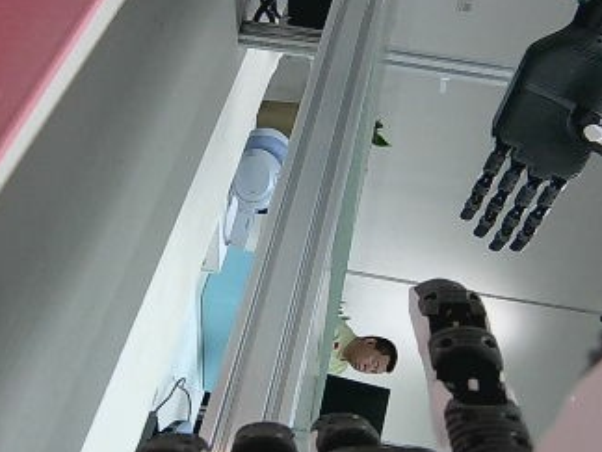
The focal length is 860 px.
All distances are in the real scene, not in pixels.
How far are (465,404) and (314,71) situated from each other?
466 millimetres

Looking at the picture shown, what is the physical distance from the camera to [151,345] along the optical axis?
107.8 cm

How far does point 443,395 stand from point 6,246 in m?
0.400

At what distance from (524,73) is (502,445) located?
839 mm

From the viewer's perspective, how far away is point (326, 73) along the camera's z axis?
664 millimetres

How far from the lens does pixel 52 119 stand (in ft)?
1.977

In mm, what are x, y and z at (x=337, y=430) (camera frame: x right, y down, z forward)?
(10, 55, 230)

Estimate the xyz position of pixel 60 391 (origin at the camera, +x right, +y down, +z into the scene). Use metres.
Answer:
(-0.197, 0.135, 0.701)

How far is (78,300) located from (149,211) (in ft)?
0.653

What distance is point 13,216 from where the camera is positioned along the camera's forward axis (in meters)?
0.560

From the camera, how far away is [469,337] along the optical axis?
243 millimetres

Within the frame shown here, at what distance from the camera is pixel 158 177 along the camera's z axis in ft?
2.980

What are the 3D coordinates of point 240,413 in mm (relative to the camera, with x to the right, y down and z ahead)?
(-29, 91, 417)

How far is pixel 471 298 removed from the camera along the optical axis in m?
0.261

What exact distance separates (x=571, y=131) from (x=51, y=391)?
0.631 m

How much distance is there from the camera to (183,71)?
930mm

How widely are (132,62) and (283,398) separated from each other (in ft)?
1.397

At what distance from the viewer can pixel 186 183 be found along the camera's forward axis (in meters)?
1.044
